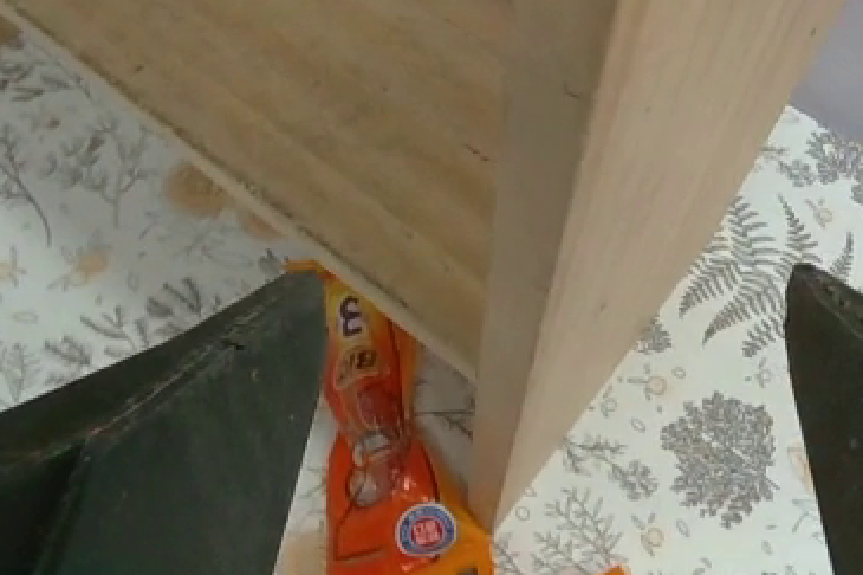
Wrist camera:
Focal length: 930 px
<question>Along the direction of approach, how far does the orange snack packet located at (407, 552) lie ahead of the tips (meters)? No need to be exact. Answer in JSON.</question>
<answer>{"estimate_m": 0.05}</answer>
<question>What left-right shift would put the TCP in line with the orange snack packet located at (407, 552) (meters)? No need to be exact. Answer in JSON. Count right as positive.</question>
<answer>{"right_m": -0.06}</answer>
